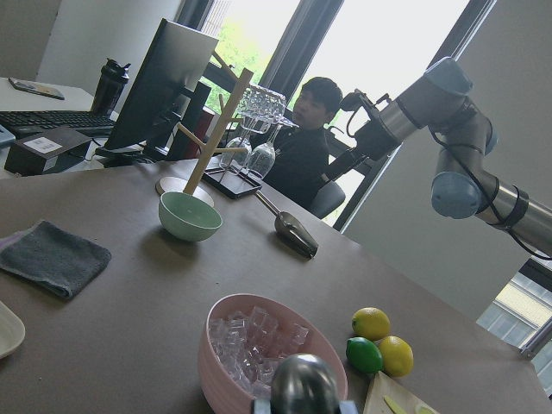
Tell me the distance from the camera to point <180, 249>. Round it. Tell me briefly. 30 inches.
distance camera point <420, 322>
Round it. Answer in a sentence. I'd say 42 inches.
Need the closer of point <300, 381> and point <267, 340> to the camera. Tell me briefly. Point <300, 381>, it seems.
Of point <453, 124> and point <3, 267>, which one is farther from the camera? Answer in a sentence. I think point <453, 124>.
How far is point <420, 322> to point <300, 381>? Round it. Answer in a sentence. It's about 39 inches.
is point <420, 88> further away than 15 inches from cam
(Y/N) Y
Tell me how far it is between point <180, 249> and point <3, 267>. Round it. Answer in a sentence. I get 12 inches.
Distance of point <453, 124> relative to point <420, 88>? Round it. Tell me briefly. About 4 inches.
